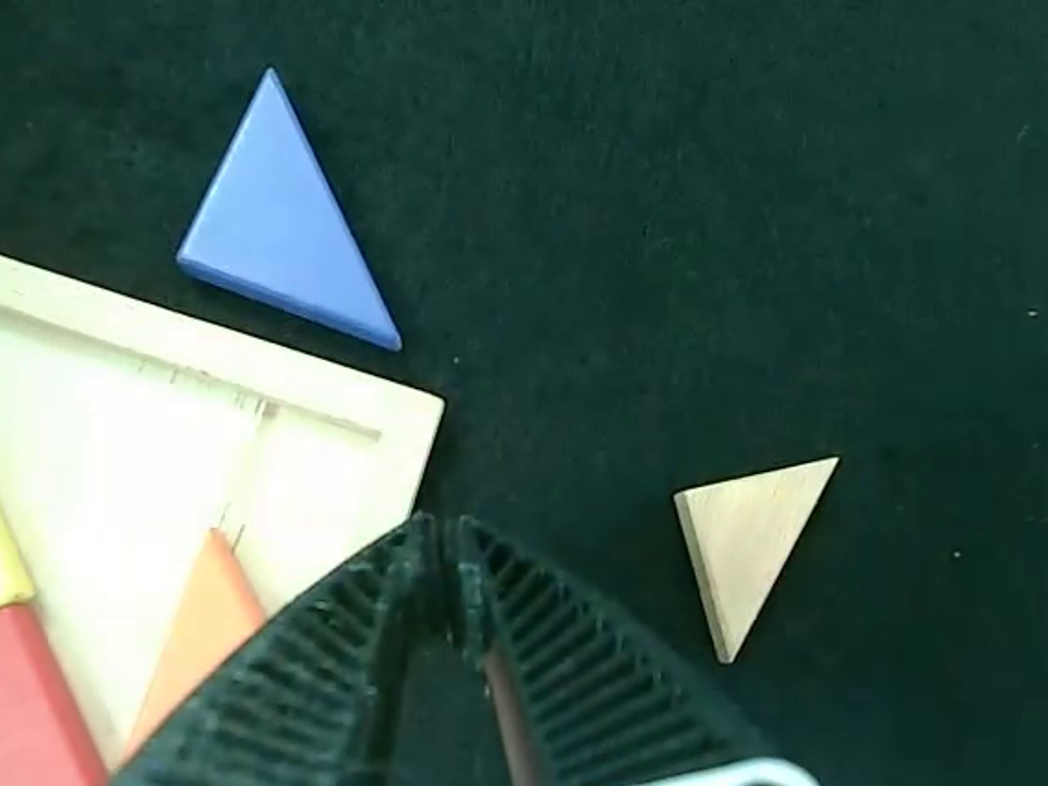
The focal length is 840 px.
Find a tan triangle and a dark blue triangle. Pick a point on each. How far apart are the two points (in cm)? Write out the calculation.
Tan triangle: at (744, 524), depth ~ 16.6 cm
Dark blue triangle: at (268, 238), depth ~ 17.0 cm
Gap across the image ~ 11.1 cm
Depth gap = 17.0 - 16.6 = 0.4 cm
Total distance = sqrt(gap across the image**2 + depth gap**2) = sqrt(11.1**2 + 0.4**2) = 11.1 cm
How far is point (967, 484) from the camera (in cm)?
18.2
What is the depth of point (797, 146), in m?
0.20
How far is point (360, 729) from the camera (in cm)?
8.9
